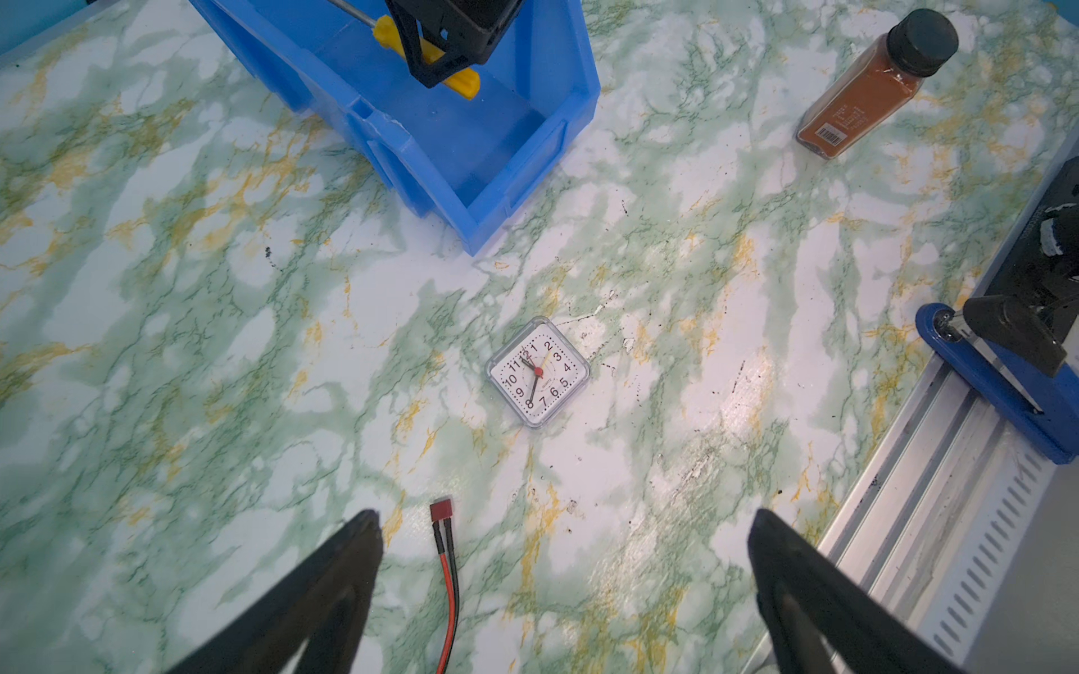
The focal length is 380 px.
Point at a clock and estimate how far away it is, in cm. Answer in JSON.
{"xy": [537, 370], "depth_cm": 27.0}
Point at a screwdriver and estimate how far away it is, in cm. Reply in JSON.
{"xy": [462, 80], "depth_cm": 25.2}
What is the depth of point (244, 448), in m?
0.265
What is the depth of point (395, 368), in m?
0.286
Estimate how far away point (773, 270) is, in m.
0.335
